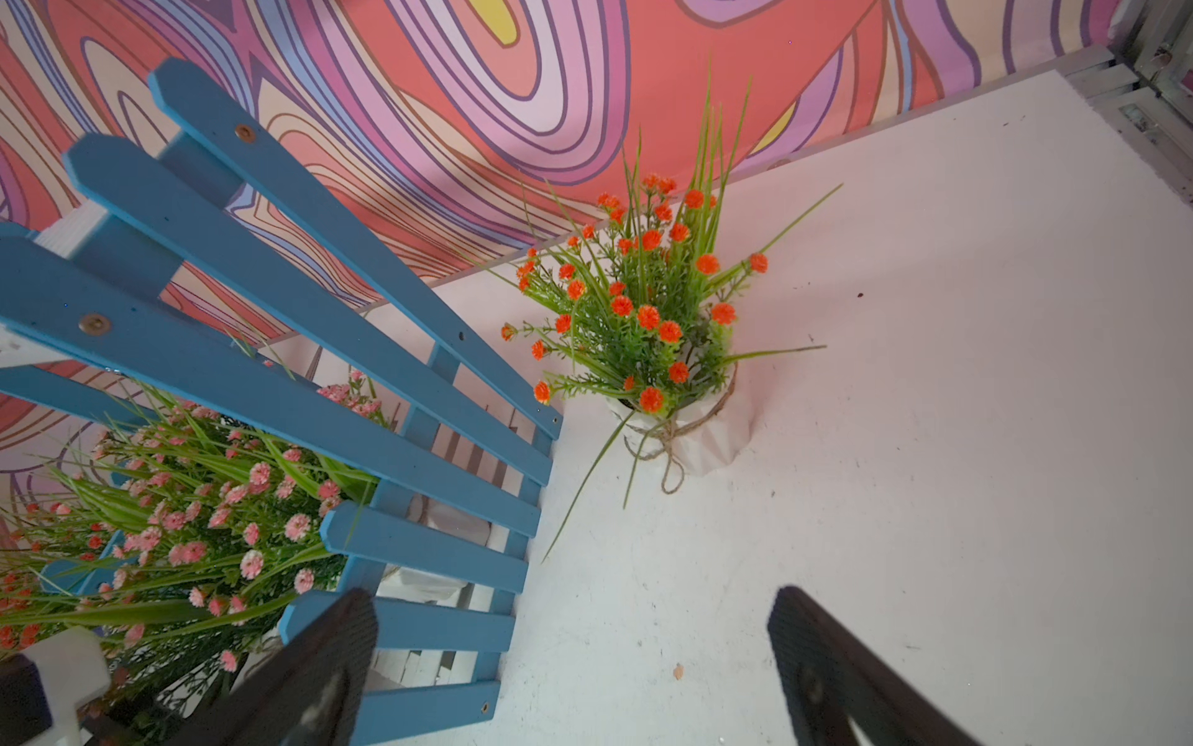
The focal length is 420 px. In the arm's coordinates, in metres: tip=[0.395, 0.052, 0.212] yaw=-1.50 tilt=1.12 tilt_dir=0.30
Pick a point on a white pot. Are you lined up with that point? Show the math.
White pot: at (706, 449)
Where the gripper would land if lowered vertically: (717, 656)
Offset right in the image ≈ 0.018 m (as if seen from straight overhead; perspective puts the point's pixel left of the landing spot)
Offset up in the image ≈ 0.101 m
Image right, in the arm's axes = (cos(yaw), sin(yaw)) = (cos(-1.50), sin(-1.50)) = (0.071, -0.997)
Image up, in the arm's axes = (-sin(yaw), cos(yaw)) = (0.997, 0.071)
Move = offset right · image right + offset up · image up = 0.018 · (0.071, -0.997) + 0.101 · (0.997, 0.071) = (0.102, -0.011) m
Target = tip + move = (0.395, 0.052) + (0.102, -0.011) = (0.497, 0.041) m
Distance to move = √(0.102² + (-0.011)²) = 0.103 m
Lined up (within 0.02 m)? 0.103 ≥ 0.02, so no
